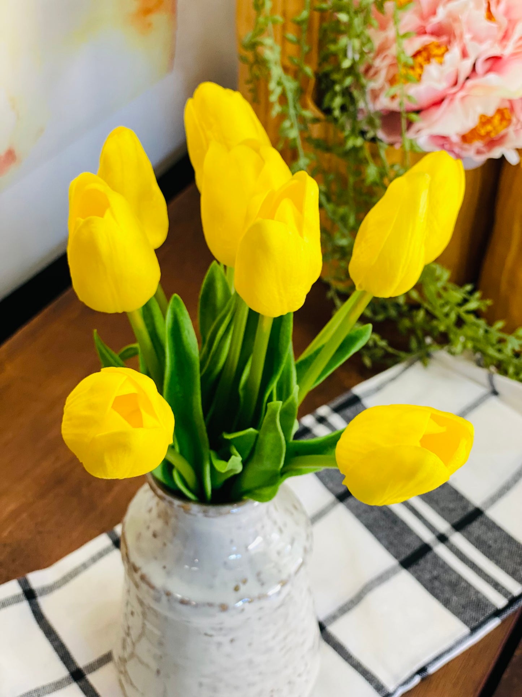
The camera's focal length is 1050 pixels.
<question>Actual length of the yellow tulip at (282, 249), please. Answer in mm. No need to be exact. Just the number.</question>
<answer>57</answer>
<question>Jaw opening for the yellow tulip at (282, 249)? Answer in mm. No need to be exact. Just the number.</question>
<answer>32</answer>
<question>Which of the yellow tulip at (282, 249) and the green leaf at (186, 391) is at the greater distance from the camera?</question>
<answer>green leaf</answer>
